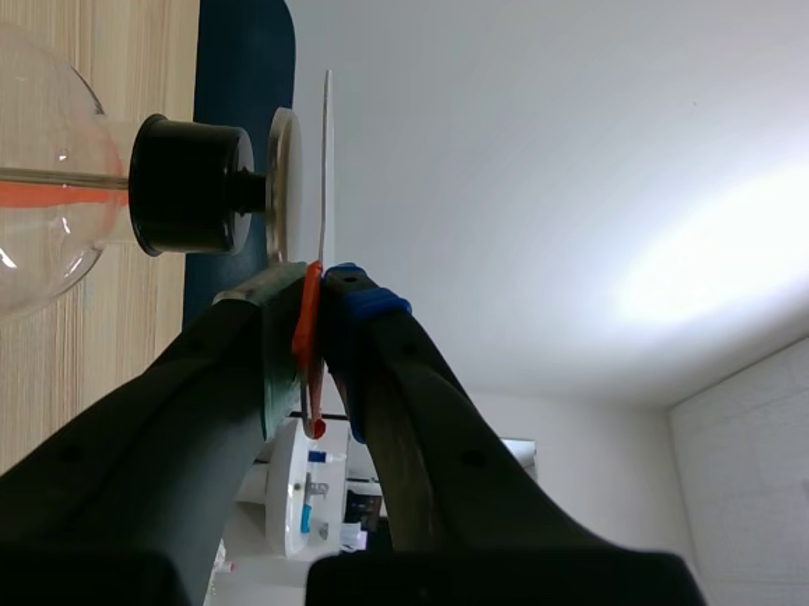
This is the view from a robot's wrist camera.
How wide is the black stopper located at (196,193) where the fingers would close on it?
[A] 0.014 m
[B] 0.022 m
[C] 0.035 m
[C] 0.035 m

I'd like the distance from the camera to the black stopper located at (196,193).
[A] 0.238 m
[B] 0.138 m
[B] 0.138 m

